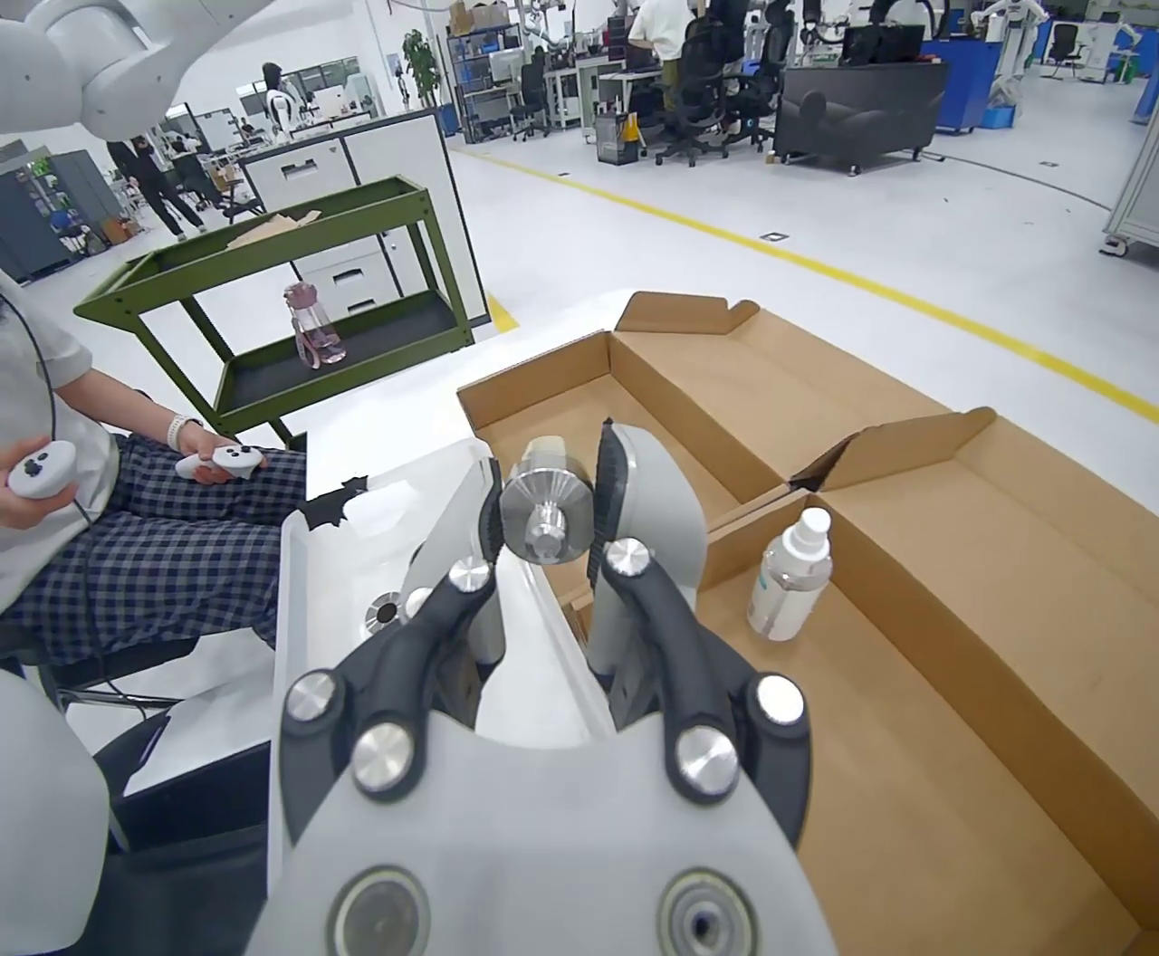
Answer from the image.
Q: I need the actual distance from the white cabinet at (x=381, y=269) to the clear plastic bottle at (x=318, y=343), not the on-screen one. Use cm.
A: 89.7
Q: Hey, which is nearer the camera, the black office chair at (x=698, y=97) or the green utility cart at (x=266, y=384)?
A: green utility cart
